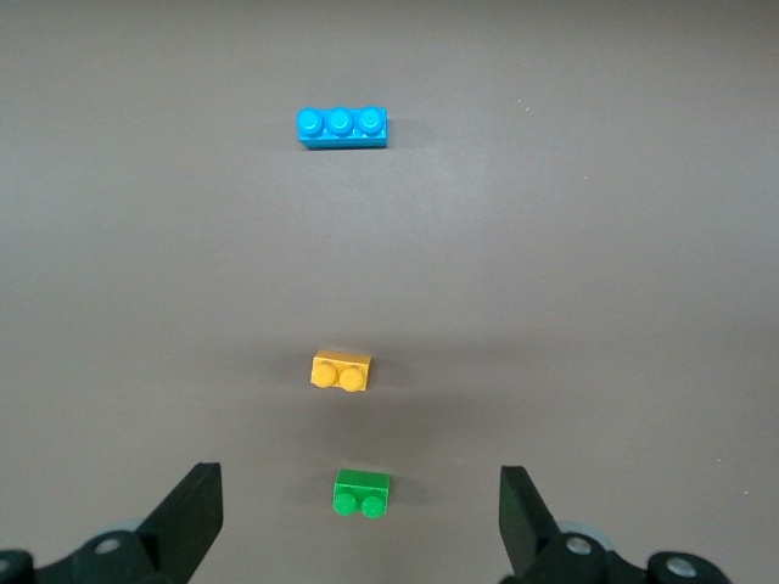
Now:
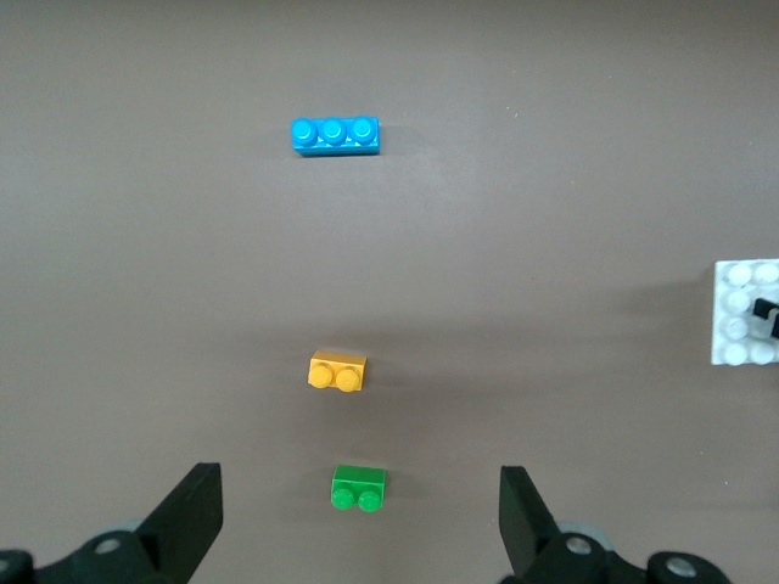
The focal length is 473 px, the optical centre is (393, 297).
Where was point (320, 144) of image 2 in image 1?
[327, 135]
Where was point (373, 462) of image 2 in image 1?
[376, 467]
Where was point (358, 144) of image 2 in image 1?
[365, 135]
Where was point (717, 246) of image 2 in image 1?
[733, 247]
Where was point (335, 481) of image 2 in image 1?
[337, 485]
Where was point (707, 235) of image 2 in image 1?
[724, 233]
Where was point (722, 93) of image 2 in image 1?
[739, 87]
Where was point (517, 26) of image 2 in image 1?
[529, 18]
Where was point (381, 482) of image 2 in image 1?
[385, 487]
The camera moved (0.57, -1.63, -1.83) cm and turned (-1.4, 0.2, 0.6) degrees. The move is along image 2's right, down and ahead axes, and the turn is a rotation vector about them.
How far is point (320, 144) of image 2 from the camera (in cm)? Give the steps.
Match in image 1: (327, 135)
Lens distortion: small
With the camera's turn undone = (327, 135) rotated by (1.4, -0.2, -0.6) degrees = (323, 123)
Shift in y = 123 - 144 = -21 px
Pixels from centre = 123 - 297 = -174 px
Depth = (focal length · move down - pixels from centre · move ahead) / shift = (473 · (-1.63) - (-174) · (-1.83)) / (-21) = (-770.99 - 318.42) / (-21) = -1089.41 / (-21) = 51.9 cm
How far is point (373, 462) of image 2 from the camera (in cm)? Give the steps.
Match in image 1: (376, 467)
Lens distortion: small
With the camera's turn undone = (376, 467) rotated by (1.4, -0.2, -0.6) degrees = (376, 454)
Shift in y = 454 - 462 = -8 px, too small to triangulate
Depth ≈ 60.1 cm
